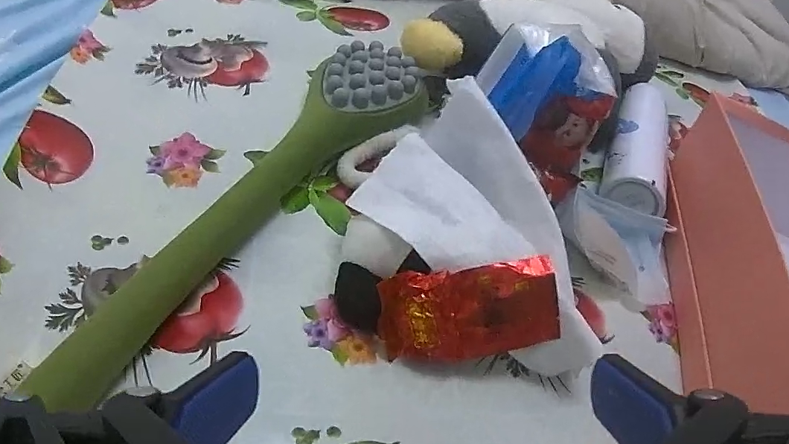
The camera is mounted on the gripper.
Operator: Length of the red foil tissue pack?
Robot: 10.3 centimeters.
Operator: Kindly provide the distance between the red foil tissue pack at (475, 313) and the long green massage brush at (363, 91).
Robot: 20.6 centimeters.
Operator: Which object has the greater depth, the long green massage brush or the red foil tissue pack?
Robot: The long green massage brush.
